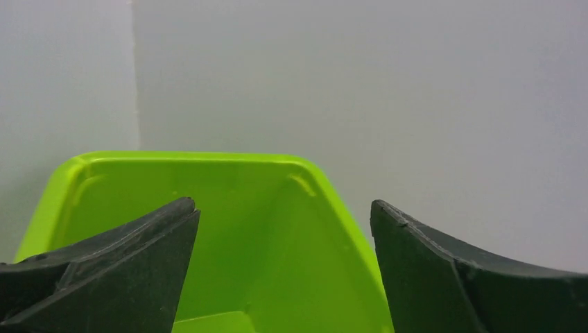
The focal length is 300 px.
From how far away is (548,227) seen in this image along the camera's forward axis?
483 millimetres

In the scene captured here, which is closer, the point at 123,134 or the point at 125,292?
the point at 125,292

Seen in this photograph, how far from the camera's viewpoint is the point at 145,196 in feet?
1.175

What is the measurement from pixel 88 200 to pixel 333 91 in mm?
336

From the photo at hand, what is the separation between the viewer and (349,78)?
0.422 metres

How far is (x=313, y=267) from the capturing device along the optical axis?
380 millimetres

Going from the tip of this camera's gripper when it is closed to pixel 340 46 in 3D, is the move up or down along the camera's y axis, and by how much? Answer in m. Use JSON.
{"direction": "up", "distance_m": 0.183}

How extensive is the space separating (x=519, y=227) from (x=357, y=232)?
0.348 metres

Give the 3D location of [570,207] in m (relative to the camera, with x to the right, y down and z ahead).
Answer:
(0.429, 0.058, 0.457)

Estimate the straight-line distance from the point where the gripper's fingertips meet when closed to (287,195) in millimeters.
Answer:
274

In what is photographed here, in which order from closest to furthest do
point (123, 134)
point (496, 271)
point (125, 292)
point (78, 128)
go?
1. point (496, 271)
2. point (125, 292)
3. point (78, 128)
4. point (123, 134)

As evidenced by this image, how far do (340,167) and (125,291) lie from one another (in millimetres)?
440

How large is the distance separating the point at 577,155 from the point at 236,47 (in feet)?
1.650

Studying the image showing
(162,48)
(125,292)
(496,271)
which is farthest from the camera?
(162,48)

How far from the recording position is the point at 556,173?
1.424 ft

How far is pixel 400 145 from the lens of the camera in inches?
18.14

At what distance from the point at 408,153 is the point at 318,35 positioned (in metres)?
0.223

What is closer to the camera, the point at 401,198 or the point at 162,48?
the point at 162,48

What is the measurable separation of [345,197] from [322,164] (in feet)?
0.254

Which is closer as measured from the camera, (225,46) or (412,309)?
(412,309)

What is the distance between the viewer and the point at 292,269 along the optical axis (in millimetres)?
421

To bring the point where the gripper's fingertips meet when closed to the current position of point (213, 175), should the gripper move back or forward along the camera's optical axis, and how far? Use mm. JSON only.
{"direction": "forward", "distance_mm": 226}

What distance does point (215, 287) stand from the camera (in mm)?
482

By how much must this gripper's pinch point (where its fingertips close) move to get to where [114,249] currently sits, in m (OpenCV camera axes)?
(-0.044, 0.005, -0.067)

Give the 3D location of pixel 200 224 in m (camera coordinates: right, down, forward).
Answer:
(-0.125, 0.074, 0.411)

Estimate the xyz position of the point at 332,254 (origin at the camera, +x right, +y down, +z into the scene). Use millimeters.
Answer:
(47, 98, 349)

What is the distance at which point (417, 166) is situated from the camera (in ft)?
1.555
